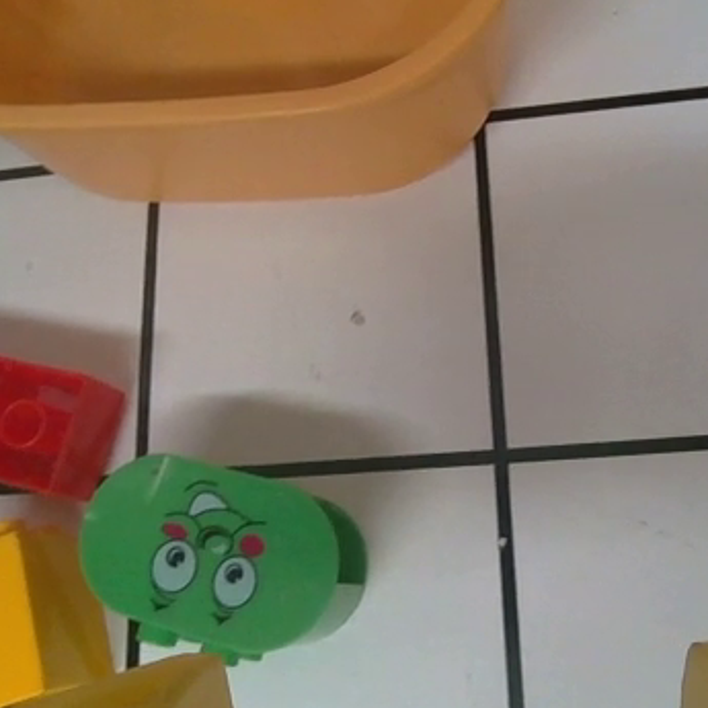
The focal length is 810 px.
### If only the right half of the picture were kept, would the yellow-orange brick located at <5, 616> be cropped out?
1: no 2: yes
2

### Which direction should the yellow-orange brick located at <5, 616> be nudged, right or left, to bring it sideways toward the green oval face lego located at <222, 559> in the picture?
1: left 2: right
2

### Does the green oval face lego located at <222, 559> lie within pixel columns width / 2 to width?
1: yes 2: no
2

